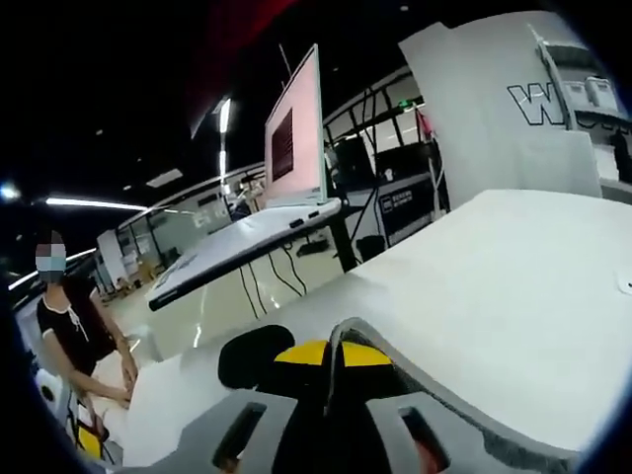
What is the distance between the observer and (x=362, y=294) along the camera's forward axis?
306 millimetres

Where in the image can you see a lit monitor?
(294, 133)

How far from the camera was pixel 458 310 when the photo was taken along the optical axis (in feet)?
0.730

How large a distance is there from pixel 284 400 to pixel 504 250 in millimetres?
490

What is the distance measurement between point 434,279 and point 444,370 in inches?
7.05

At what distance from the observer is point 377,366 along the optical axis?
0.081m

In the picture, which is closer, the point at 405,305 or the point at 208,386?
the point at 208,386

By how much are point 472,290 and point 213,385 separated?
35.5cm

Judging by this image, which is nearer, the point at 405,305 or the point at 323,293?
the point at 405,305

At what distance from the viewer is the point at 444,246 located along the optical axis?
16.43 inches

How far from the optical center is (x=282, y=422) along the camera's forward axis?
1.75 inches

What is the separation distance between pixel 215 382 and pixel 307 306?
17.3cm

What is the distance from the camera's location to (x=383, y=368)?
0.258 feet

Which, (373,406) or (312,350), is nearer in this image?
(373,406)

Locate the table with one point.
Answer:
(513, 286)

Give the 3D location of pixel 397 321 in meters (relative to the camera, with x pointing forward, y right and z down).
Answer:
(0.235, 0.086, 0.092)

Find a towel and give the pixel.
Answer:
(444, 400)

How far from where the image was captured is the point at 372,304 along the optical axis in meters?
0.279

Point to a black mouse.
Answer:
(249, 355)

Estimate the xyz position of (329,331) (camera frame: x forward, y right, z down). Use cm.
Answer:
(24.1, 0.2, 10.4)

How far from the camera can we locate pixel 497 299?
0.213m
